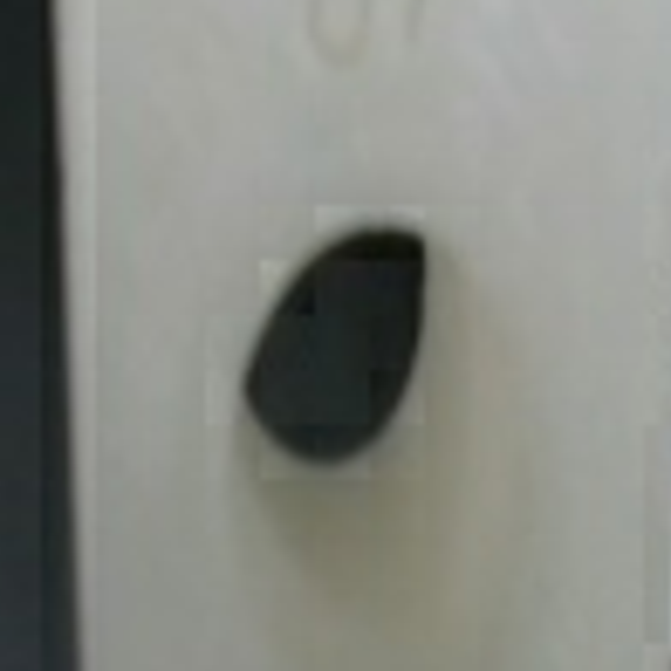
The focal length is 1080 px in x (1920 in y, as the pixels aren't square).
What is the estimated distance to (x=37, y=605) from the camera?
174 millimetres

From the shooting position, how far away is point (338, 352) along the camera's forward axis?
0.581 ft

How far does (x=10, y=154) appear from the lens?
0.16 metres

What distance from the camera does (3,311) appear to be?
16.7cm
